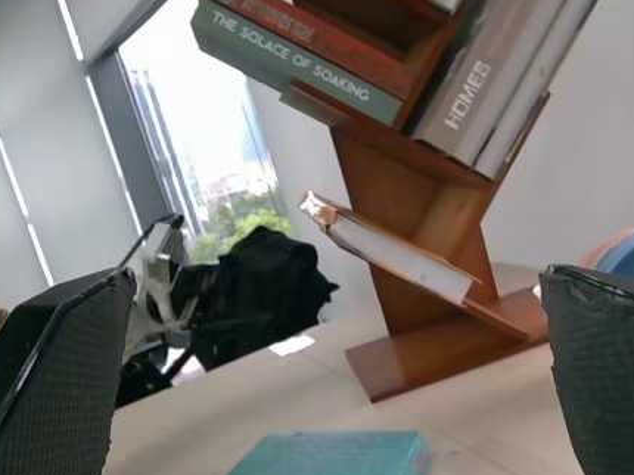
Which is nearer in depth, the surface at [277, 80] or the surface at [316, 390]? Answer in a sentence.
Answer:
Between the surface at [277, 80] and the surface at [316, 390], the one more in the foreground is the surface at [277, 80].
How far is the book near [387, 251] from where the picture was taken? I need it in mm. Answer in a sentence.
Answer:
Measured from the camera, the book near [387, 251] is 552 mm away.
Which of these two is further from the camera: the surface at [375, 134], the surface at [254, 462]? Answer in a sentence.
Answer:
Depth comparison of the surface at [375, 134] and the surface at [254, 462]: the farther is the surface at [375, 134].
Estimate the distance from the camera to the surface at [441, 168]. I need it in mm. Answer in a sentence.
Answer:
From the viewpoint of this photo, the surface at [441, 168] is 647 mm away.
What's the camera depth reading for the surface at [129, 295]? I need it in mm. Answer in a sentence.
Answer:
The z-distance from the camera to the surface at [129, 295] is 102 mm.
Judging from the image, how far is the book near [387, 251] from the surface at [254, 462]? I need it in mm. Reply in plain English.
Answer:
Straight-line distance, the book near [387, 251] to the surface at [254, 462]: 225 mm.
